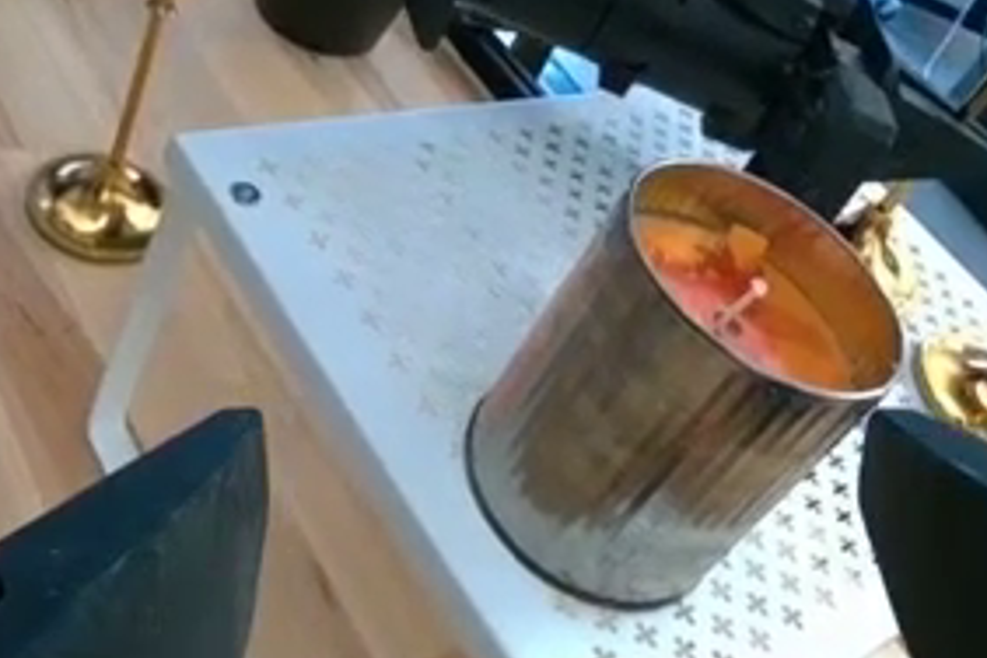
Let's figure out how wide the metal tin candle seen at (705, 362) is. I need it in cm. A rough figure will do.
Just about 7 cm.
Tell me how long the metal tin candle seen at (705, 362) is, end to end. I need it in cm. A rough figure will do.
12 cm or so.
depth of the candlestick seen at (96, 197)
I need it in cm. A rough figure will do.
The depth is 52 cm.
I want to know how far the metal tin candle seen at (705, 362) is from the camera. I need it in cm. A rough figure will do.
Depth: 24 cm.
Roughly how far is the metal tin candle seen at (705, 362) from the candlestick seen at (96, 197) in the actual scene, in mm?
Best guess: 361 mm.
